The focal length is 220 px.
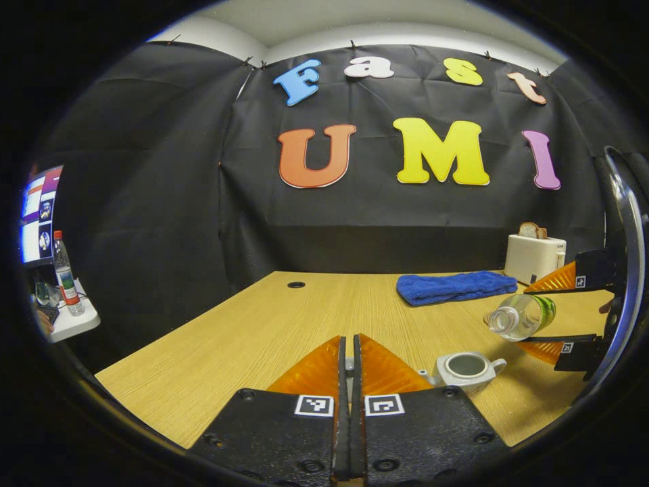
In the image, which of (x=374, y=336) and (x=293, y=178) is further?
(x=293, y=178)

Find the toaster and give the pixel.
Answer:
(533, 257)

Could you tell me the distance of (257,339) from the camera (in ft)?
1.029

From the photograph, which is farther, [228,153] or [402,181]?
[228,153]

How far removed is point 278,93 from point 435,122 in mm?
681

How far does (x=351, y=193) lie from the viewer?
26.90 inches

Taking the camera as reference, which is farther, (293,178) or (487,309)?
(293,178)

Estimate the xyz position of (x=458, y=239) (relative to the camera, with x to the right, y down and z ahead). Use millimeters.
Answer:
(423, -15, 593)

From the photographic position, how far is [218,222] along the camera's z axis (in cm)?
78.7

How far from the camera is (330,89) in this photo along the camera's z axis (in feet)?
2.240

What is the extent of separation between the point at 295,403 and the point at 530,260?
0.653 metres

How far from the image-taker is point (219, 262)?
786 mm

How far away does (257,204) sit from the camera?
76.6 cm

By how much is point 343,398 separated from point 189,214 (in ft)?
2.660

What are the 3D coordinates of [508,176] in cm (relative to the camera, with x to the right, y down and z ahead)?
(61.7, -26.7, 50.1)

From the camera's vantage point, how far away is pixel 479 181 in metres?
0.546

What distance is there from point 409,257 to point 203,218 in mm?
753

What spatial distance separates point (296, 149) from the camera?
73.3cm
